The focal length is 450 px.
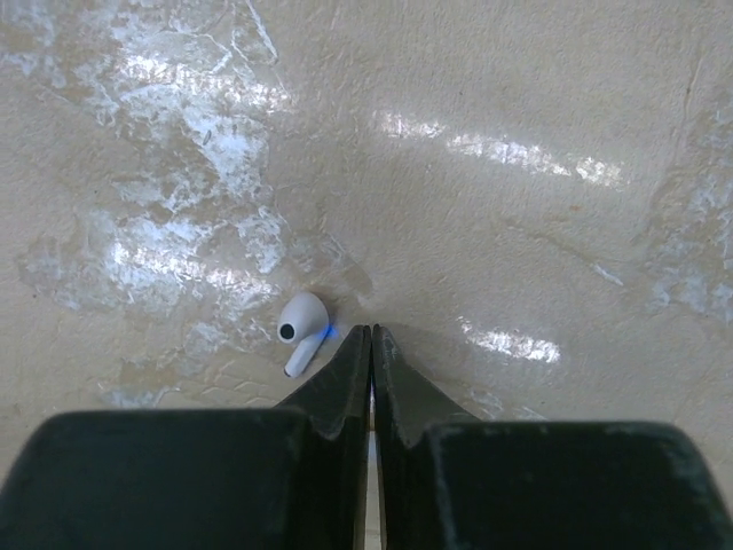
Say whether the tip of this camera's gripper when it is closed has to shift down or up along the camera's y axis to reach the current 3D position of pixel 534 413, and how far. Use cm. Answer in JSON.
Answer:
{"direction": "down", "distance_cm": 2.9}

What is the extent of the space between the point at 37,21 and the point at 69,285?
3.38 inches

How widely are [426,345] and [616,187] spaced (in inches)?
3.14

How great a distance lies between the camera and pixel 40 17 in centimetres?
14.1

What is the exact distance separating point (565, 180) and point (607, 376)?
2.73 inches

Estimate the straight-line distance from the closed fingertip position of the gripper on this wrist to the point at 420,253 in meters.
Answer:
0.032

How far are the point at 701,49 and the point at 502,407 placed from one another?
12.7 cm

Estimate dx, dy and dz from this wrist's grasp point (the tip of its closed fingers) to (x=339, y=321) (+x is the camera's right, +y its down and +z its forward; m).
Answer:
(-0.011, -0.004, 0.007)

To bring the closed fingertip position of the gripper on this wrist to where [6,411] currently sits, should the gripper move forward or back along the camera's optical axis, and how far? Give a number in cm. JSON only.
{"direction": "forward", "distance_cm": 2.3}

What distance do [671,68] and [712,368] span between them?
0.099 metres

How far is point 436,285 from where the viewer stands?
0.152 meters

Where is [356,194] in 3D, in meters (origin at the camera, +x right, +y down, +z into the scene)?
(-0.006, -0.029, 0.147)

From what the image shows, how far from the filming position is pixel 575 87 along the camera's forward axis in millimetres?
136

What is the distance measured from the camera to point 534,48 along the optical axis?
0.440ft

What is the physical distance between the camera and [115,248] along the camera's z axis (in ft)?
0.511

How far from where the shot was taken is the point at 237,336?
0.525 ft

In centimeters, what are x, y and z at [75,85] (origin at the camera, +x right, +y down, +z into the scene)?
(-9.8, -6.4, 14.5)

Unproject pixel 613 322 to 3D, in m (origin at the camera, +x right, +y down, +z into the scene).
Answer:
(0.080, 0.014, 0.151)

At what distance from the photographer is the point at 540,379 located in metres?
0.157

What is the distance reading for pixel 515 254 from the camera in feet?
0.486

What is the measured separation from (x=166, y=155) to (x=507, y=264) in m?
0.118

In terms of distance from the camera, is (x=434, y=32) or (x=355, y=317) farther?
(x=355, y=317)

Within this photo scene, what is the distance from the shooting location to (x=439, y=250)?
149mm
